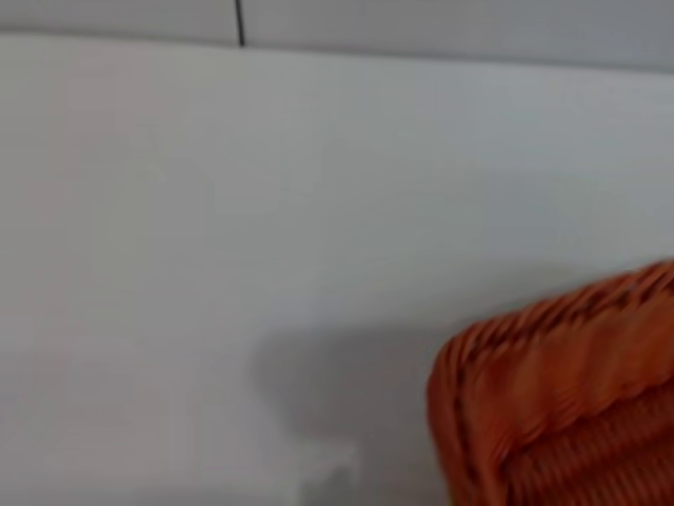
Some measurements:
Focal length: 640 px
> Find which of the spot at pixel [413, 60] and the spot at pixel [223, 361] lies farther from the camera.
the spot at pixel [413, 60]
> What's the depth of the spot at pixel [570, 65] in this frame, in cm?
47.3 centimetres
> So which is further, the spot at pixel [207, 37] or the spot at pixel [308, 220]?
the spot at pixel [207, 37]
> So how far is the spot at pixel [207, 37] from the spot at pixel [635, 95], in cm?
30.8 centimetres
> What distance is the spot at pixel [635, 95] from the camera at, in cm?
46.2 centimetres
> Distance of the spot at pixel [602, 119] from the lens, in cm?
44.9 centimetres
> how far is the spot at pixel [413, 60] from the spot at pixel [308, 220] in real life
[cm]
16.1 centimetres
